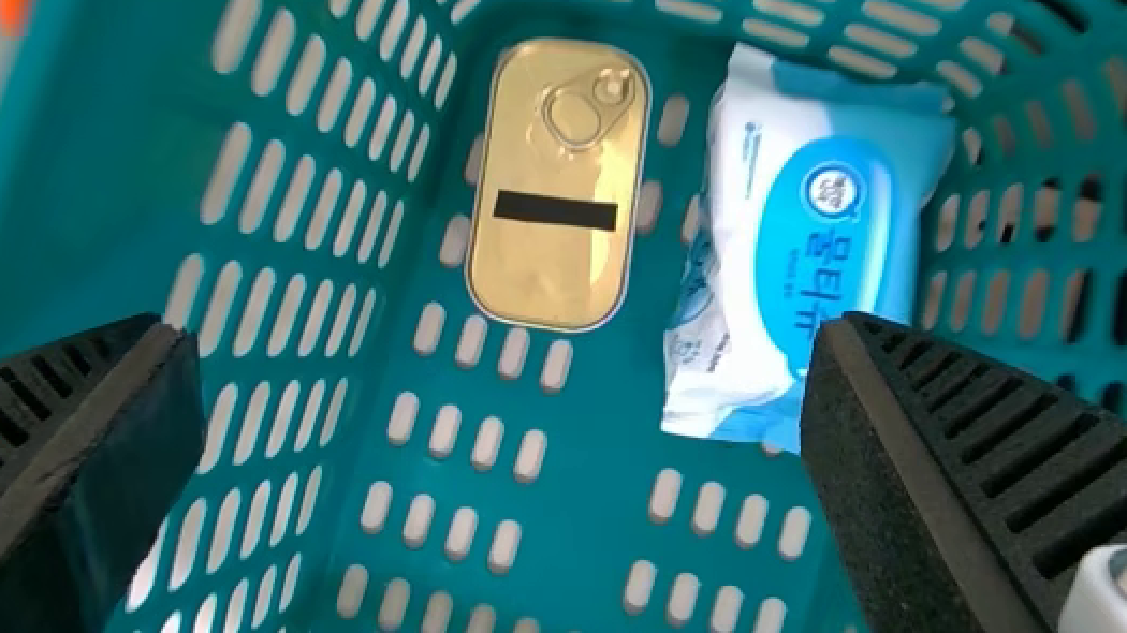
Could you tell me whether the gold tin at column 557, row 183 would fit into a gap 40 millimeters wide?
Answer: no
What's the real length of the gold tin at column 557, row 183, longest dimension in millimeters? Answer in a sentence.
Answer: It measures roughly 102 millimeters.
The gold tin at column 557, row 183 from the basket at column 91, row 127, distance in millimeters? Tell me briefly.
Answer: approx 165 millimeters
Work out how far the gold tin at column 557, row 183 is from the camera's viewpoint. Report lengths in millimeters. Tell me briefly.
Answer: Somewhere near 295 millimeters.
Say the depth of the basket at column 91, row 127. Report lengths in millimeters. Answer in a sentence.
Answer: It's 153 millimeters away.
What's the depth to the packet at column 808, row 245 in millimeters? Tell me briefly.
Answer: Roughly 285 millimeters.
